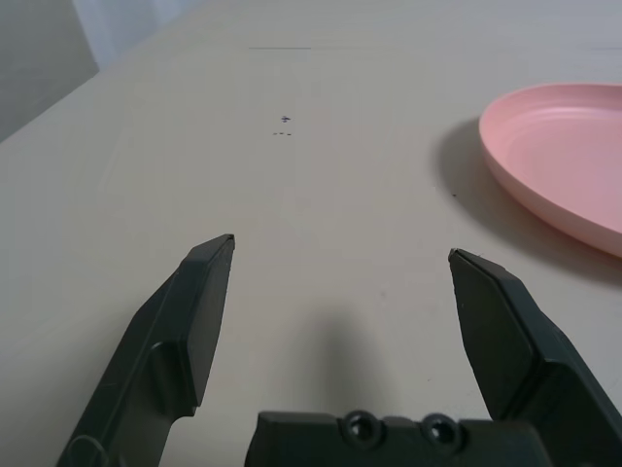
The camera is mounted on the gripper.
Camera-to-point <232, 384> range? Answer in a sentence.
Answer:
It's 158 millimeters away.
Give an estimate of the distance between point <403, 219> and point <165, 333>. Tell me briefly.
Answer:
About 166 millimeters, straight-line.
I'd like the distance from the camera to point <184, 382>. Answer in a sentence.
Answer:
It's about 84 millimeters away.
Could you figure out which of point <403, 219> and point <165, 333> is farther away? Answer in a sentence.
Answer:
Point <403, 219> is further away.
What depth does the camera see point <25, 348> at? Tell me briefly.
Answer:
179 millimeters.
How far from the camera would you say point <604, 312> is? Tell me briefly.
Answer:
Approximately 165 millimeters.
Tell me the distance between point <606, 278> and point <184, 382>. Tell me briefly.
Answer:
Roughly 192 millimeters in a straight line.
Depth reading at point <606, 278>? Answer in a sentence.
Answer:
I'd estimate 178 millimeters.
